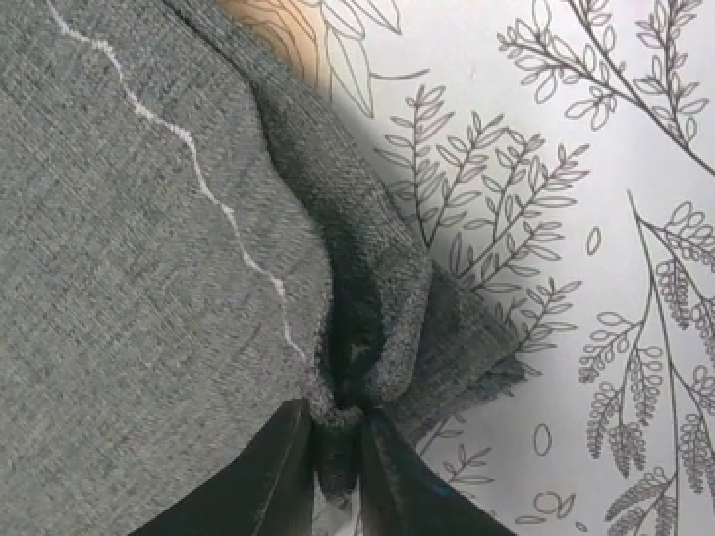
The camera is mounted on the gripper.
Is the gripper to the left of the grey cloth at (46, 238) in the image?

no

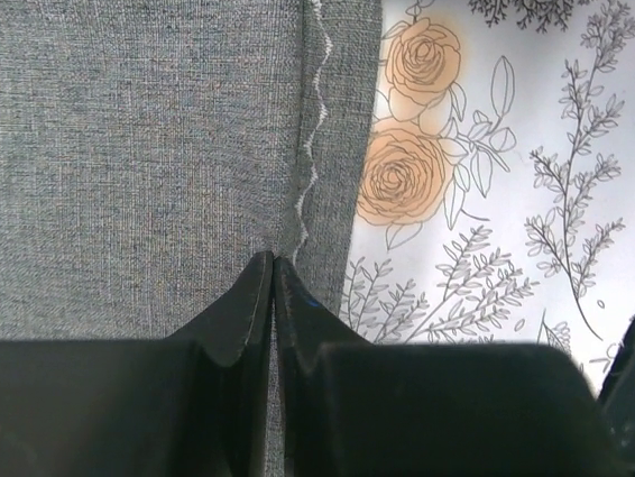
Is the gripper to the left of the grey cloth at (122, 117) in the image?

no

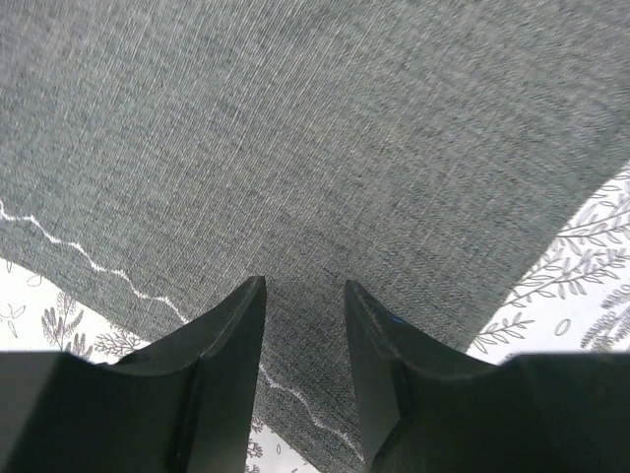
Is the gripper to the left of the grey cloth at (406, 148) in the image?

yes

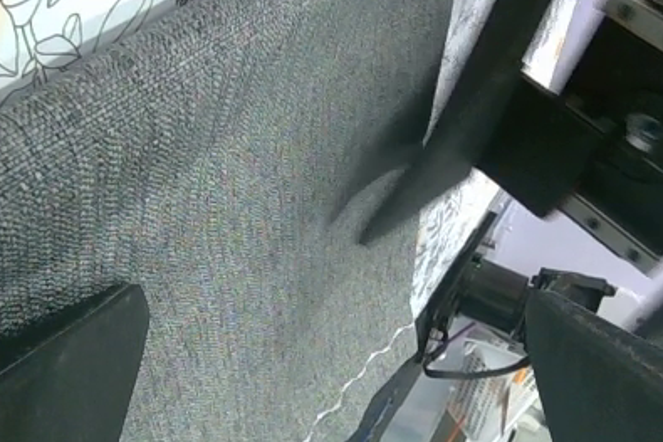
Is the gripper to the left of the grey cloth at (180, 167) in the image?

no

